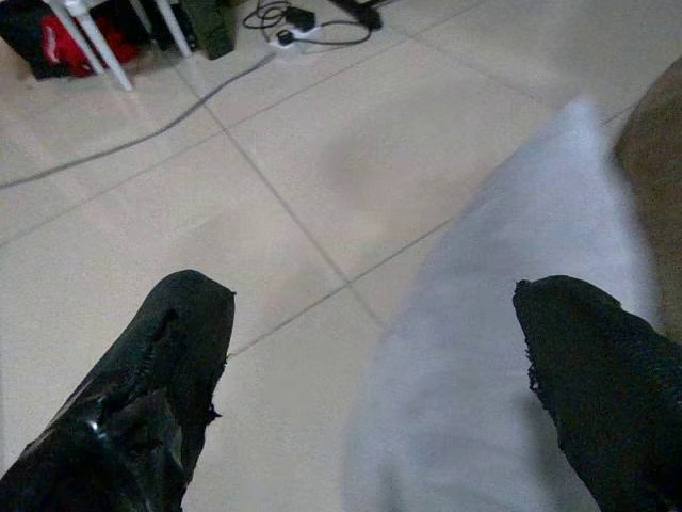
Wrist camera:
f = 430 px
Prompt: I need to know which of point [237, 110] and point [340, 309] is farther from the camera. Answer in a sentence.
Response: Point [237, 110] is more distant.

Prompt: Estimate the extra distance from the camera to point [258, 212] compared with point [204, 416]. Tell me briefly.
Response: 76.9 cm, approximately.

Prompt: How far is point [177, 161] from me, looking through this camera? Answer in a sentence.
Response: It's roughly 98.8 cm from the lens.

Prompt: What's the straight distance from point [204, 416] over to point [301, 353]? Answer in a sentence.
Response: It's about 58.6 cm.

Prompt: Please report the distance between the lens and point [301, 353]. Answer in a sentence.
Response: It's 65.1 cm away.

